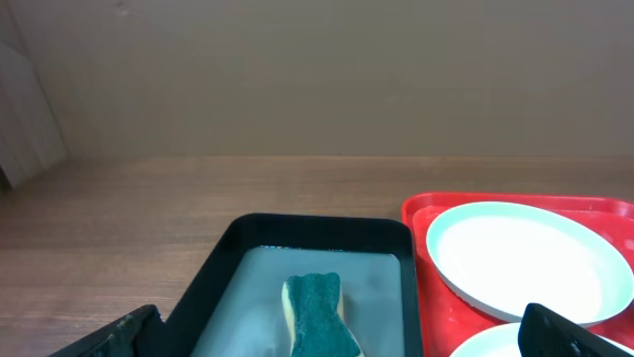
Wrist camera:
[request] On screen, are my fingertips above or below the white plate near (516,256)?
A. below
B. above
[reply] A.
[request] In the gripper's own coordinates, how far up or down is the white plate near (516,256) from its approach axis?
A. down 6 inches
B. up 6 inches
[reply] A.
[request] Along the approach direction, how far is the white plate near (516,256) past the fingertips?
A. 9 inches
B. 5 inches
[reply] A.
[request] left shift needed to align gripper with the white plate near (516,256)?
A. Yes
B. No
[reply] B.
